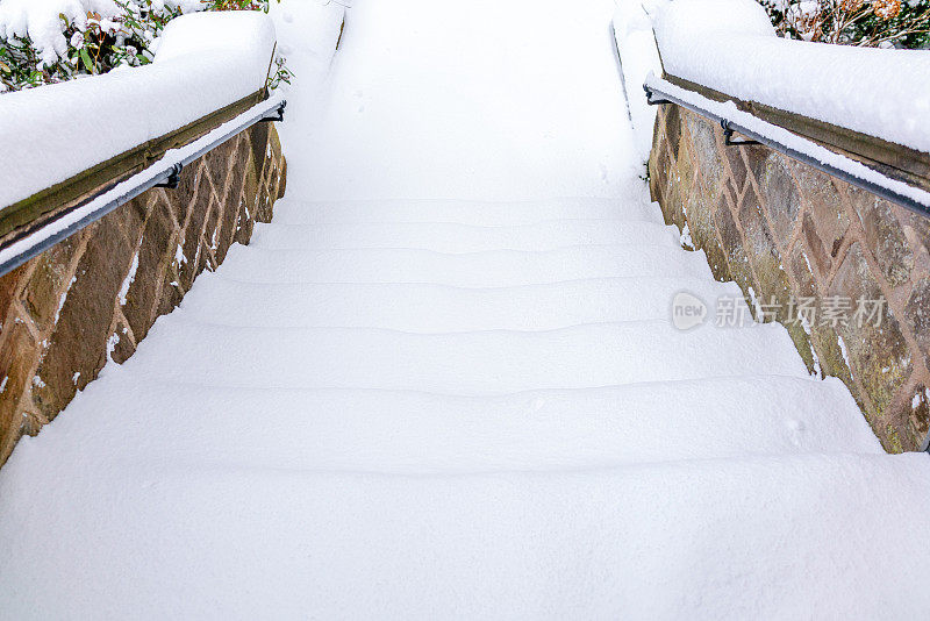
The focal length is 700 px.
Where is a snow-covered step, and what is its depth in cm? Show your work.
Location: (467, 426)
Edge pixels: (61, 432), (863, 420)
Size in pixels = √((863 - 61)² + (432 - 420)²) = 802 px
True size ≈ 195.0 cm
Depth = focal length × true size / size in pixels = 700 × 195.0 / 802 = 170.2 cm
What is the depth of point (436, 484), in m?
1.49
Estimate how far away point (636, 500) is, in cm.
144.4
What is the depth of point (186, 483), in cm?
149.0
